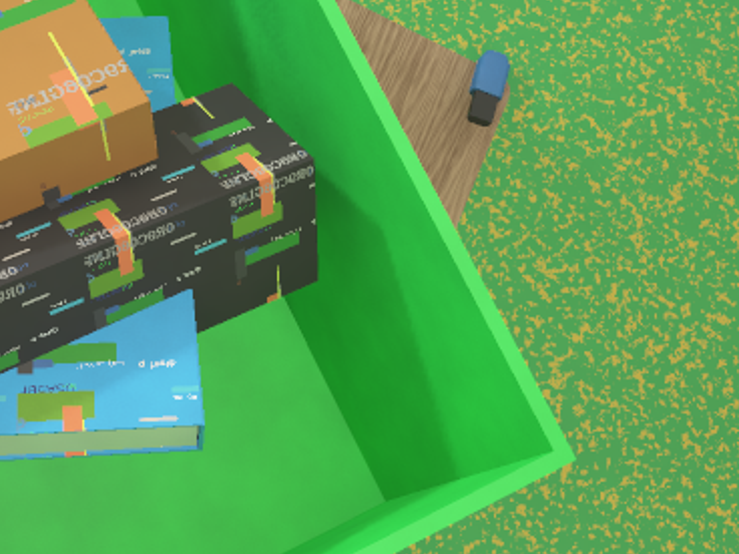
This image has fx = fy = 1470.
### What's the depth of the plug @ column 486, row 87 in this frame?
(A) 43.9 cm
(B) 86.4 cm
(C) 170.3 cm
(B)

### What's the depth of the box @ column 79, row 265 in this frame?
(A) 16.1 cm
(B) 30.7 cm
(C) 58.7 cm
(C)

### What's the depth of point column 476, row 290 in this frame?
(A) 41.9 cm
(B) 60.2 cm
(B)

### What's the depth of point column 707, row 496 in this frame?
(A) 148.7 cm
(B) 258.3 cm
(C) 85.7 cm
(C)

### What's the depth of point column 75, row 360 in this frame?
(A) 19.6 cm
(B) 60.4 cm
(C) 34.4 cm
(B)

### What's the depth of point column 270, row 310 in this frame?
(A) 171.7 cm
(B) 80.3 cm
(B)

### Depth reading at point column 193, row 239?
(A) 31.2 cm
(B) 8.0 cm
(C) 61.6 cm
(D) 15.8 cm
(C)

